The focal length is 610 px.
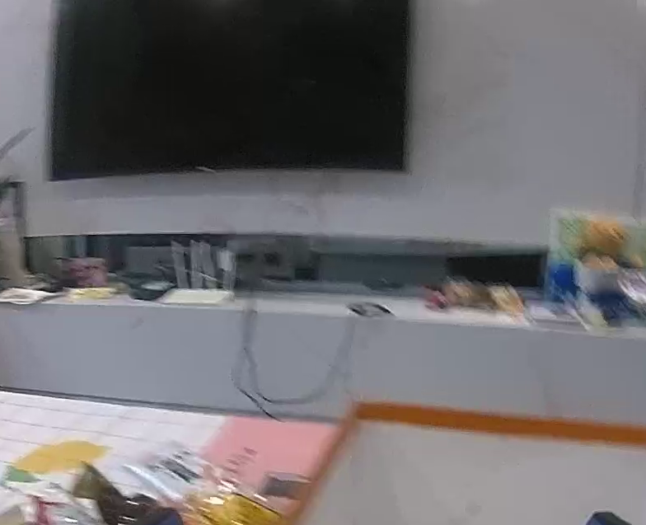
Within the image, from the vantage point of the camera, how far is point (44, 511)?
0.354m

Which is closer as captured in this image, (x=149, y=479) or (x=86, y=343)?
(x=149, y=479)

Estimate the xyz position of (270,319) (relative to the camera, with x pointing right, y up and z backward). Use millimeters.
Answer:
(-143, -153, -1682)

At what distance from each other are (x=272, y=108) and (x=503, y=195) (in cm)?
72.3

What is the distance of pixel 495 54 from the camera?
172.0cm

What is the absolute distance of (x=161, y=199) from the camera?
1995 mm

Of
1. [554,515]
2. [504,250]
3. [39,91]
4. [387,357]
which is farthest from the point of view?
[39,91]

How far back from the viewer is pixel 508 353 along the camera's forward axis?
1560 millimetres

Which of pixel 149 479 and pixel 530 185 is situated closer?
pixel 149 479

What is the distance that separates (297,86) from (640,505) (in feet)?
5.197

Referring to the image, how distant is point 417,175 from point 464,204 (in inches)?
6.42

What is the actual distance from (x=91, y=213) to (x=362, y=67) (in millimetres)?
1047

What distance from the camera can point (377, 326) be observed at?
1624 millimetres

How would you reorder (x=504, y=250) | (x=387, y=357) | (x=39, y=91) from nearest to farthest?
1. (x=387, y=357)
2. (x=504, y=250)
3. (x=39, y=91)

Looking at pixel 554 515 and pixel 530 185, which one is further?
pixel 530 185

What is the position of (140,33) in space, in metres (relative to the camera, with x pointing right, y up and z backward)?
(-0.588, 0.747, -1.829)

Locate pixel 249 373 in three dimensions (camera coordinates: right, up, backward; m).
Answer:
(-0.210, -0.309, -1.715)

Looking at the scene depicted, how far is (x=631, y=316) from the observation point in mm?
1572

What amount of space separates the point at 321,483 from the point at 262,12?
168.7 cm

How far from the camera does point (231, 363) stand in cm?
172.2

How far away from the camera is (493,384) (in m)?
1.577

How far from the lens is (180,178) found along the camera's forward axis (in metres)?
1.966

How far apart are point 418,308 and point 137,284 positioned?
910mm
